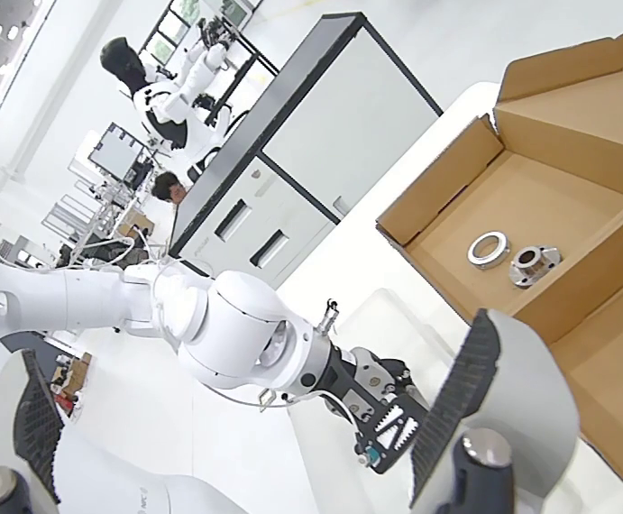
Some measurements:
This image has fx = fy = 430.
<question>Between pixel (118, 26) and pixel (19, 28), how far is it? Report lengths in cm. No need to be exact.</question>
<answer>110 centimetres</answer>
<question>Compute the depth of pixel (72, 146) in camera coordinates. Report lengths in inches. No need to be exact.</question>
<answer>199 inches</answer>
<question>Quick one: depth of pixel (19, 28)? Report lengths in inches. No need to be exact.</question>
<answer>181 inches</answer>
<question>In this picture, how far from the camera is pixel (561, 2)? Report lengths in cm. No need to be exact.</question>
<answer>229 centimetres</answer>
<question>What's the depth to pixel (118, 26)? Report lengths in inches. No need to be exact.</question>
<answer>183 inches</answer>
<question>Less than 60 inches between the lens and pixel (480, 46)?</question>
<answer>No</answer>
